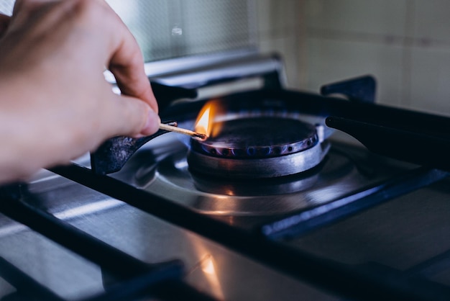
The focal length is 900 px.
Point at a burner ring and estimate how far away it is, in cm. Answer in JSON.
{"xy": [258, 149], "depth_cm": 51.9}
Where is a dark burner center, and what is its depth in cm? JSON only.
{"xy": [257, 138], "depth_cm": 54.3}
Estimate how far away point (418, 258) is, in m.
0.443
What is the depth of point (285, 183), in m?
0.520
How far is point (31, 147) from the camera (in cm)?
40.4
